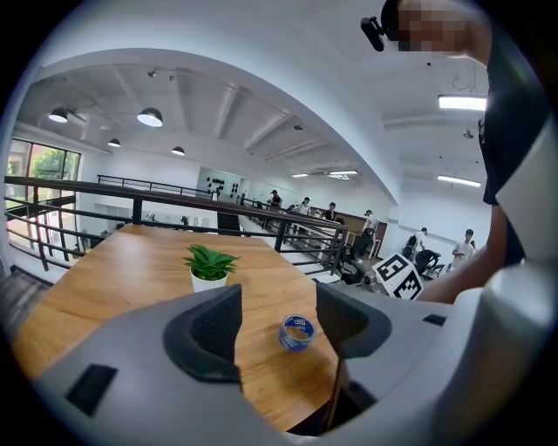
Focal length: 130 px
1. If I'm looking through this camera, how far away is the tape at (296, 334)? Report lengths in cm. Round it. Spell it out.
twenty-nine centimetres
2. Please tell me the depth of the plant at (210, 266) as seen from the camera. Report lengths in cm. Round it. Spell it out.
thirty-one centimetres
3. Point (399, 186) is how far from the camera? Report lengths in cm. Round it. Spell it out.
three hundred thirty-five centimetres
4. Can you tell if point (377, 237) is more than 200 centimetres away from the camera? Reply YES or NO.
YES
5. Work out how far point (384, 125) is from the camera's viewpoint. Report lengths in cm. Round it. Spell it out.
two hundred five centimetres
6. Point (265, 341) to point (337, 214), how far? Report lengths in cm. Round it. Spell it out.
five hundred seventy-eight centimetres
